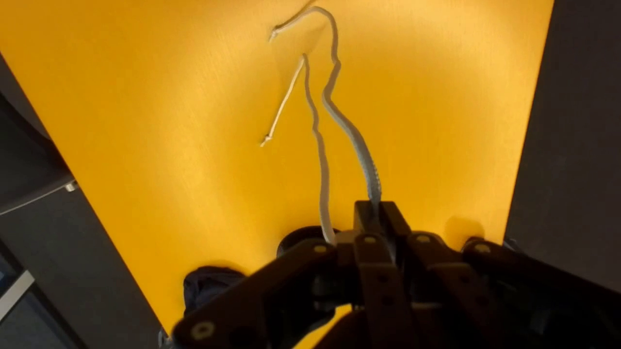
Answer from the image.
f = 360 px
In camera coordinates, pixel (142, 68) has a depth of 62.1 cm.
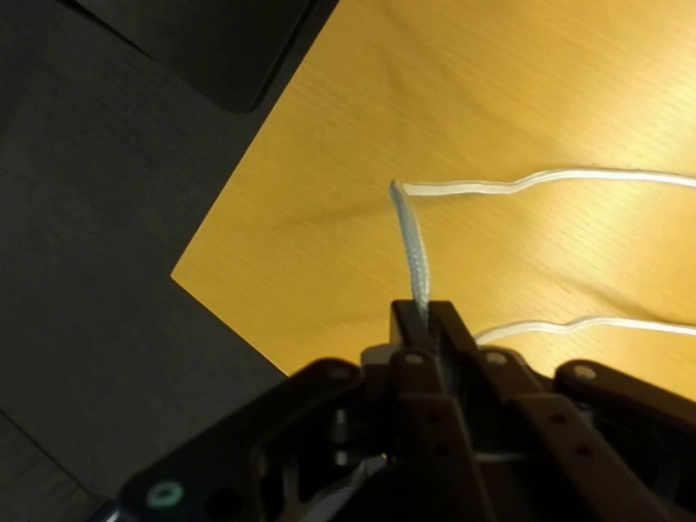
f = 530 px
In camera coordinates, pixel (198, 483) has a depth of 8.6 cm.
